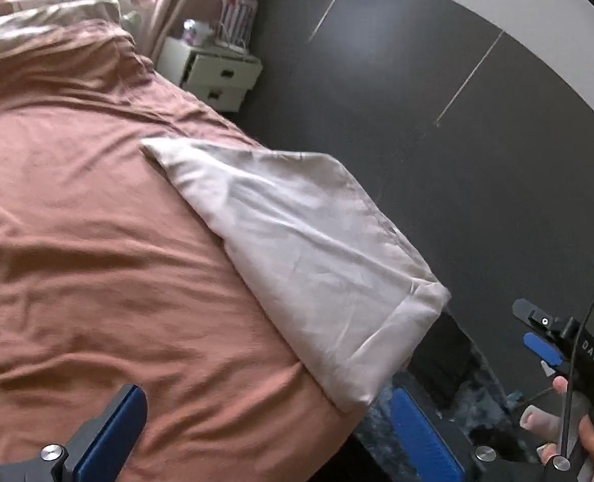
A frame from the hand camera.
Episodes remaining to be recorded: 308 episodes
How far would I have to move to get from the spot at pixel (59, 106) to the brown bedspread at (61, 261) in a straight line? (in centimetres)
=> Approximately 38.1cm
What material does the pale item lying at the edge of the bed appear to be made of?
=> It appears to be made of fabric.
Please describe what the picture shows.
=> The picture shows a bed with a reddish-brown cover and a pale piece of cloth lying over its edge, with a small white bedside cabinet in the background, a dark floor, and blue-padded gripper jaws in the foreground.
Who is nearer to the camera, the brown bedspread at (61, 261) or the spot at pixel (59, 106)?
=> The brown bedspread at (61, 261)
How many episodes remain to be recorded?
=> 308 episodes
